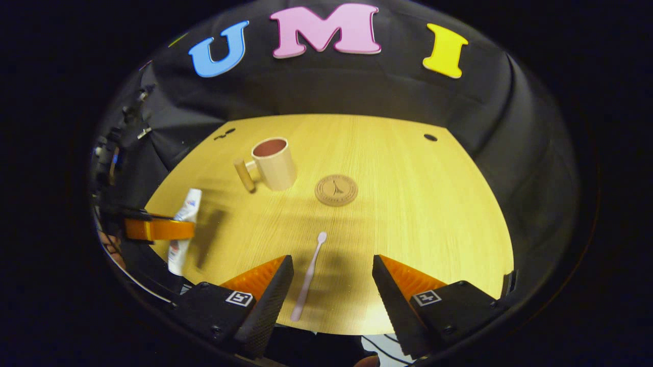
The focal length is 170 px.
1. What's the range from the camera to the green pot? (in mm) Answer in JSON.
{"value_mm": null}
2. How far does the toothbrush lie from the point of view of this shot? (in mm) Answer in JSON.
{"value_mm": 217}
3. how far away is pixel (362,157) from the camera in this shot
(in mm) Answer in JSON.
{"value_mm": 414}
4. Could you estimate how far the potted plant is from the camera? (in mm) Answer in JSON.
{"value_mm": null}
5. please estimate depth for the beige cup
(in mm) Answer in JSON.
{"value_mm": 297}
6. camera to the round coaster distance pls
(in mm) Answer in JSON.
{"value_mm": 340}
